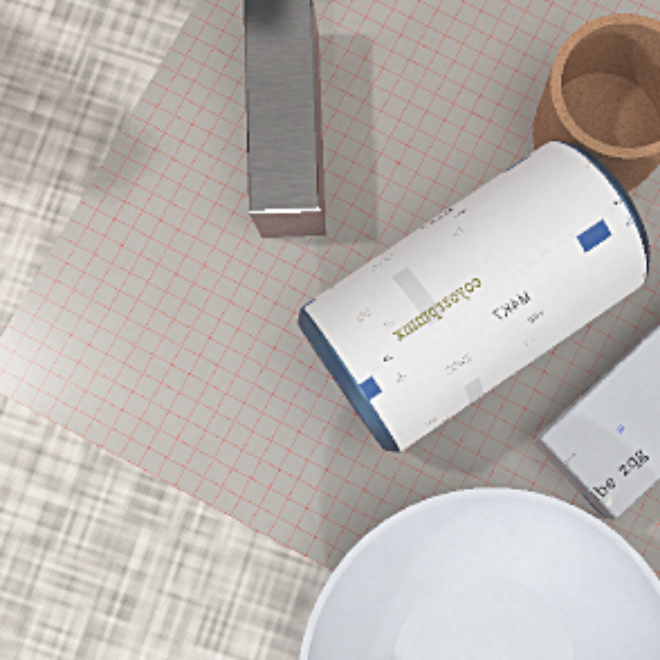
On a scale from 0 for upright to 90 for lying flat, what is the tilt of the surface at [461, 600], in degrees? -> 90
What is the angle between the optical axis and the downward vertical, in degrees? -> 12
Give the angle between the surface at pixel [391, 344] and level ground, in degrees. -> 4
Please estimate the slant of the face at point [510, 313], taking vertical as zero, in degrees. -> 60
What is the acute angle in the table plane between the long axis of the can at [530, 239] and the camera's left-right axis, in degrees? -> 34
